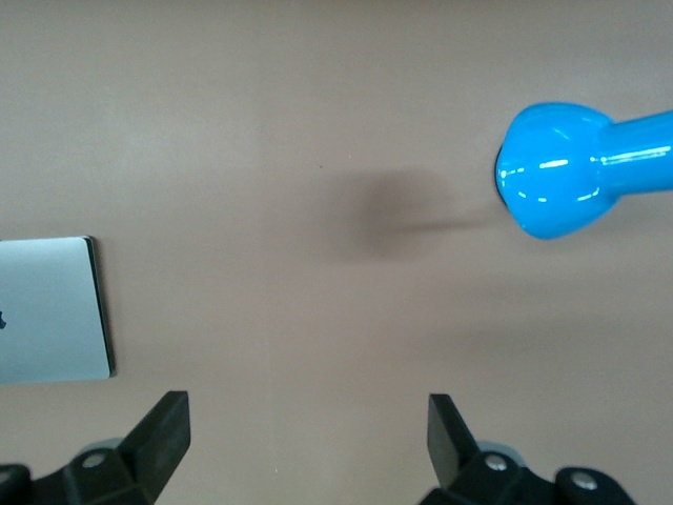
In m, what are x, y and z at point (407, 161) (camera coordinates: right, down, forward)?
(0.094, -0.128, 0.561)

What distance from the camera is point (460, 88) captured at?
21.54 inches

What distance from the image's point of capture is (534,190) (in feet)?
1.074

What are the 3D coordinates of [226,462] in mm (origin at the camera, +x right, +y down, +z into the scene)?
(-174, 322, 626)

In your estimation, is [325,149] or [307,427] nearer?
[325,149]

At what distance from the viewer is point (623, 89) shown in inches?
21.55

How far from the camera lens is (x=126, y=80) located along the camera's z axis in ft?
1.782

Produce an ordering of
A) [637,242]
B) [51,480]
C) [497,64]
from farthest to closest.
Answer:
[637,242] > [497,64] > [51,480]

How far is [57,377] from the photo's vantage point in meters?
0.597

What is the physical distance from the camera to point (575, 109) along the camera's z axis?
31.7cm

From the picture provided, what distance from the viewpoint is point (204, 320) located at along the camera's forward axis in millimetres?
592

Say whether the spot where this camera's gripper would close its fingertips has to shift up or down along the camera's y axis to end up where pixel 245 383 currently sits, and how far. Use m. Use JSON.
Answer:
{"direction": "down", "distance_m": 0.134}

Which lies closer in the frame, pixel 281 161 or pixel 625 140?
pixel 625 140

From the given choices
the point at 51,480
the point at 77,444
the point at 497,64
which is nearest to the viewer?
the point at 51,480

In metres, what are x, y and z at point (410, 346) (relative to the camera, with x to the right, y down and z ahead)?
(0.105, 0.136, 0.599)

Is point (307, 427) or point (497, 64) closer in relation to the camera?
point (497, 64)

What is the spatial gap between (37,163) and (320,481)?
0.622 metres

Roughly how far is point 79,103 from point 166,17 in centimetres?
16.6

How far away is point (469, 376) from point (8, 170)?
720 mm

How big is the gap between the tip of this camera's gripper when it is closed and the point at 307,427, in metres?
0.499

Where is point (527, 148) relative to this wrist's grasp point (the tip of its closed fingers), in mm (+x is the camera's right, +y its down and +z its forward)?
(164, -145, 165)

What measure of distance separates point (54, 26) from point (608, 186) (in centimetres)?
66.9

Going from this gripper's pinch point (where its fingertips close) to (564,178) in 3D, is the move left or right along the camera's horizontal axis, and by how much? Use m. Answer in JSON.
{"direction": "right", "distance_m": 0.183}

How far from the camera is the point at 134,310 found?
1.933 ft

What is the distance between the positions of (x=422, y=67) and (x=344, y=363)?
429 millimetres

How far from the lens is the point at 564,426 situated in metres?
0.619

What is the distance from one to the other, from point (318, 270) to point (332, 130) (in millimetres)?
195
